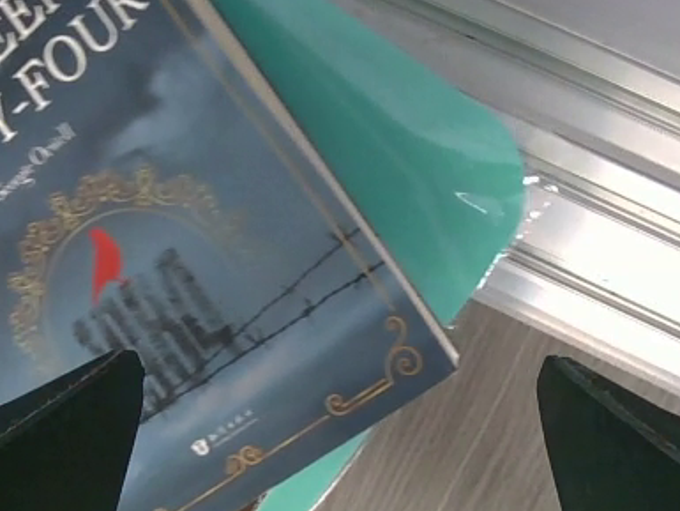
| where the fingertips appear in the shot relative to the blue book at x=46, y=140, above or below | below |
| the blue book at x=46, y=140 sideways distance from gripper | left by 89 mm |
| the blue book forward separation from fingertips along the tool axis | 86 mm |
